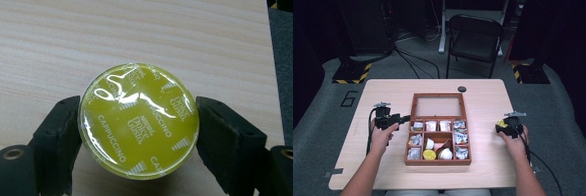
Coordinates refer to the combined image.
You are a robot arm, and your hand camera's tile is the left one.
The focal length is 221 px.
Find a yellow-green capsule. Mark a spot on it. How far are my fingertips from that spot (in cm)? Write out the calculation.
Where the fingertips would meet: pixel (135, 109), depth: about 11.2 cm
Yellow-green capsule: pixel (137, 113), depth: about 8.0 cm
Forward = object depth - fingertip depth = 8.0 - 11.2 = -3.2 cm
Right of the fingertips: about -0.2 cm
Down from the fingertips: about -0.1 cm
Straight-line distance = sqrt(forward^2 + right^2 + down^2) = sqrt((-3.2)^2 + (-0.2)^2 + (-0.1)^2) = 3.2 cm
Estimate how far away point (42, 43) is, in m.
0.155
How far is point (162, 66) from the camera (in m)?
0.149
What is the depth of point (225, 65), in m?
0.151
